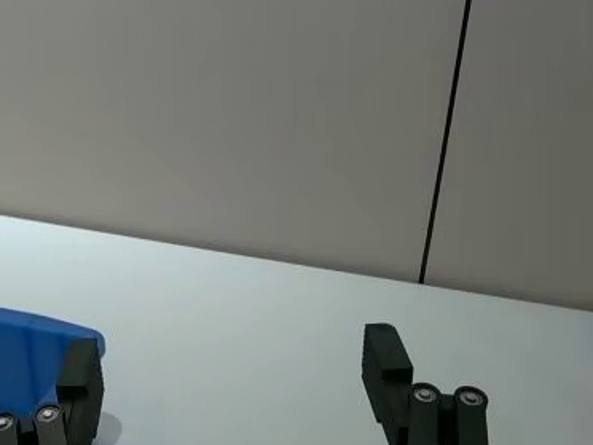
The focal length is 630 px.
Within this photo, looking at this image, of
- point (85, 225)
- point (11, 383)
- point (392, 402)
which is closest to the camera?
point (392, 402)

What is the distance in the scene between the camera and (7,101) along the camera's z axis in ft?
1.930

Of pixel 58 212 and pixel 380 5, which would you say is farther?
pixel 58 212

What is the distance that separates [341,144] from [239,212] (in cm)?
11.9

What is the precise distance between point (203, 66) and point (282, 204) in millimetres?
147

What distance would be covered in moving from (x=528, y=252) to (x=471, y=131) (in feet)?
0.391

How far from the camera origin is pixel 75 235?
0.613 meters

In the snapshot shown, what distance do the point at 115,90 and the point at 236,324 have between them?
0.246 metres

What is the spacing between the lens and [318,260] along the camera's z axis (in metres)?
0.606

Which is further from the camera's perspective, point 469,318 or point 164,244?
point 164,244

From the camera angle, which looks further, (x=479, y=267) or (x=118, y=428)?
(x=479, y=267)

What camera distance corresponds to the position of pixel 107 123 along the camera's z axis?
22.92 inches

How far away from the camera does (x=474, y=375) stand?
479 mm

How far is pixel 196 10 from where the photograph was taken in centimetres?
52.7

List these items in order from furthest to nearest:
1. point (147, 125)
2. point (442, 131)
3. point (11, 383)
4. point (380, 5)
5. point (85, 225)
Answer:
1. point (85, 225)
2. point (147, 125)
3. point (442, 131)
4. point (380, 5)
5. point (11, 383)

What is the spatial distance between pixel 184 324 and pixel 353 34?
0.272 metres

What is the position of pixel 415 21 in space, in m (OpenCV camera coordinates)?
(0.093, -0.159, 0.503)

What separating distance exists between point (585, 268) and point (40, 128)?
1.682ft

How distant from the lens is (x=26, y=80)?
0.576 meters

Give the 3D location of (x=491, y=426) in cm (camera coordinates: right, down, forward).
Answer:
(12.5, 13.2, 43.4)

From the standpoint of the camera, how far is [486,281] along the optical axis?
584 mm

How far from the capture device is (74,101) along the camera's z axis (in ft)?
1.895

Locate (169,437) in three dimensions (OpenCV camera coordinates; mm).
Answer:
(-80, 135, 392)
